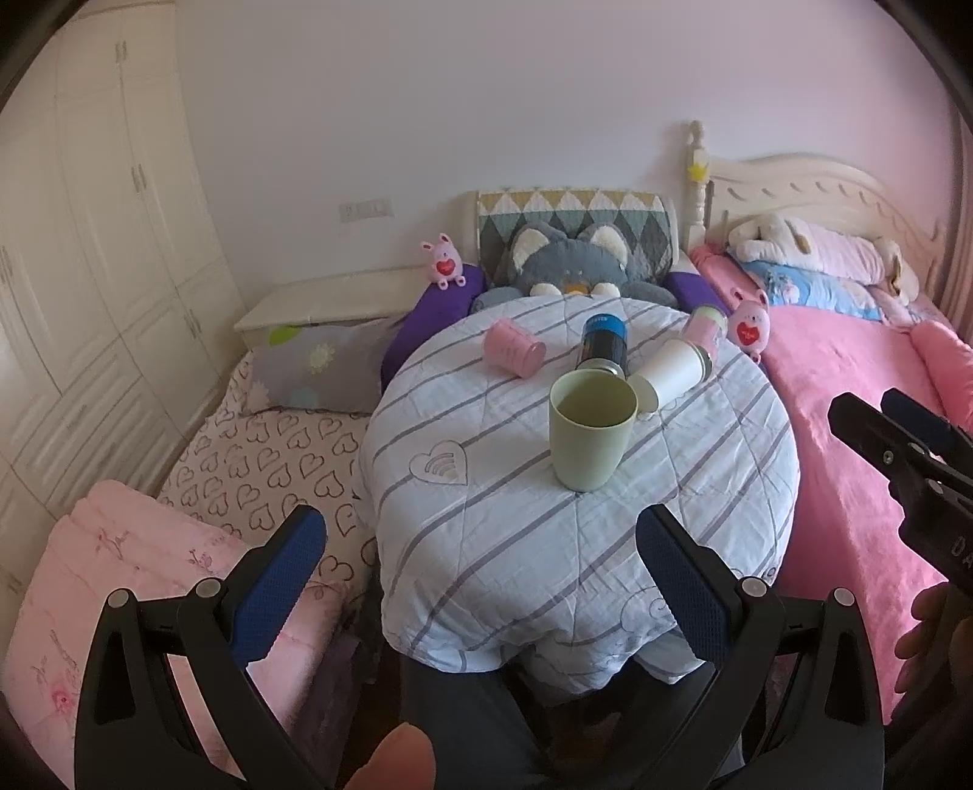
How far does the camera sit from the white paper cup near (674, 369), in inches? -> 16.0 inches.
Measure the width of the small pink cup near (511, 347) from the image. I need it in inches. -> I'd put it at 2.3 inches.
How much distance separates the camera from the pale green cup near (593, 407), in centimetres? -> It's 35.3 centimetres away.
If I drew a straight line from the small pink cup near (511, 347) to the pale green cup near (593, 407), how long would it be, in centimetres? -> Looks like 16.4 centimetres.
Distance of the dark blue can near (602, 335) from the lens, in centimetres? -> The depth is 46.0 centimetres.
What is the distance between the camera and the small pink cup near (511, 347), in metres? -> The small pink cup near (511, 347) sits about 0.481 metres away.
